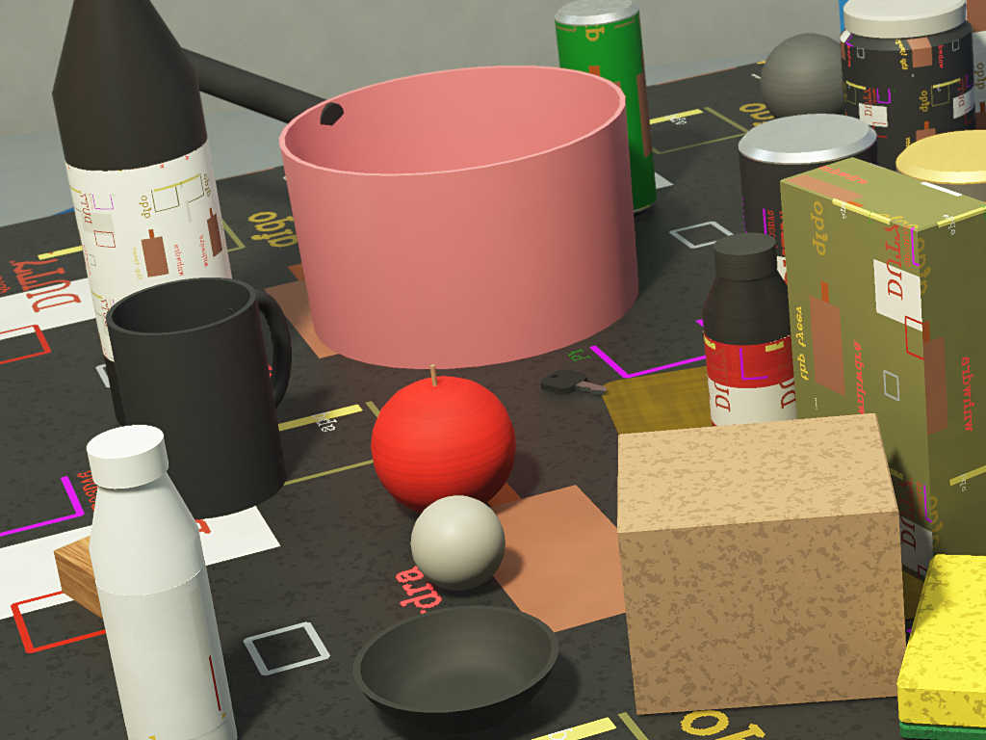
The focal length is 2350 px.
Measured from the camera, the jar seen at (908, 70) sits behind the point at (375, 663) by 466 mm.
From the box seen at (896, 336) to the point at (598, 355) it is 333 mm.
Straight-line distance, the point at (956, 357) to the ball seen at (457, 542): 233 mm.
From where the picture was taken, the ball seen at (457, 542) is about 1041 mm away.
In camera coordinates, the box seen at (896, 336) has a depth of 984 mm.
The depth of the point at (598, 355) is 1297 mm.
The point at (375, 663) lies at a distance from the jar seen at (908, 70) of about 636 mm.
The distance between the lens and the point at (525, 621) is 986 mm.
